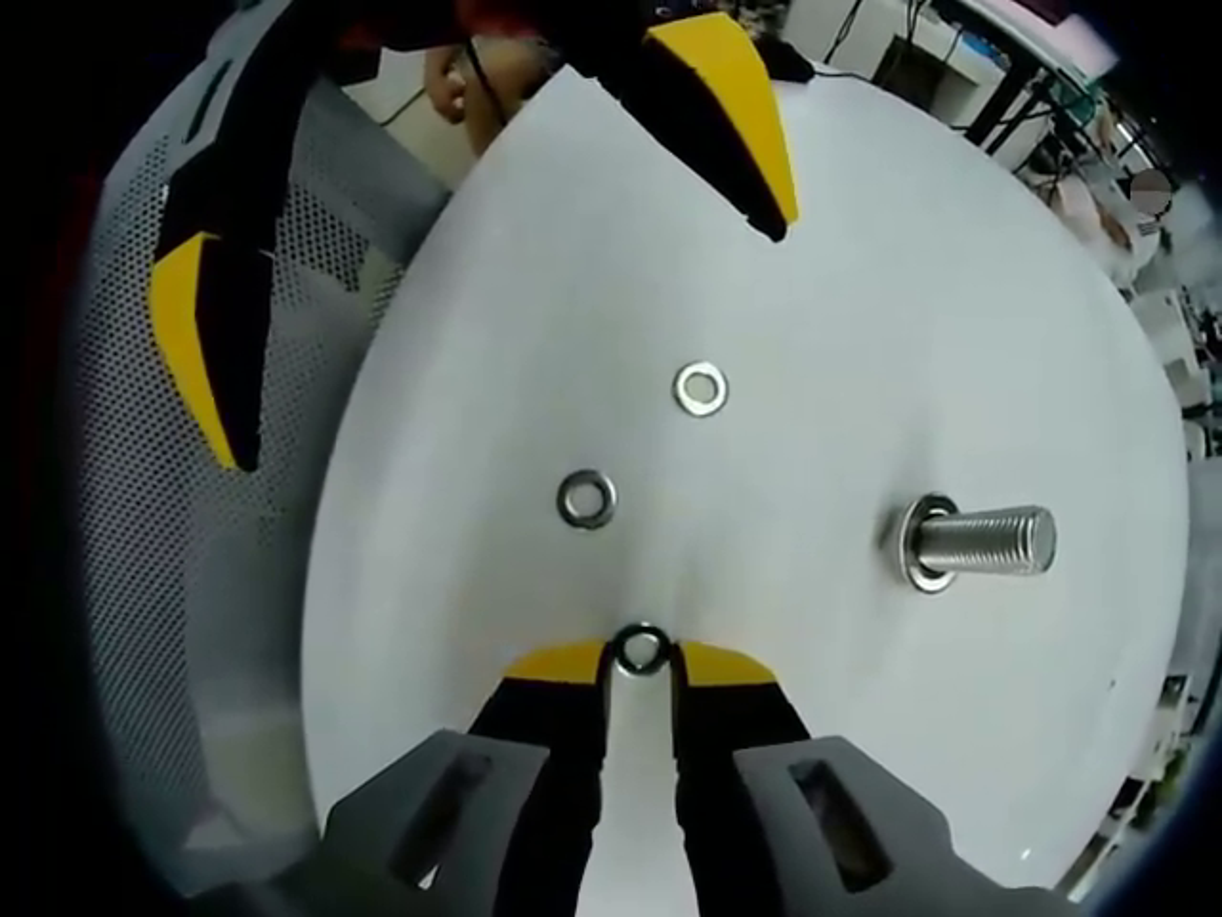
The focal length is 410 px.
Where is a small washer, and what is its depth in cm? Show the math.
Pixel: (697, 371)
Edge pixels: (689, 366), (713, 414)
Size in the image = √((713 - 689)² + (414 - 366)²) = 54 px
Actual size ≈ 1.9 cm
Depth = focal length × actual size / size in the image = 410 × 1.9 / 54 = 14.4 cm
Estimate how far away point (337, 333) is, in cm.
14.3
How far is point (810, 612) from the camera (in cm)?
12.5
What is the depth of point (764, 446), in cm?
13.4
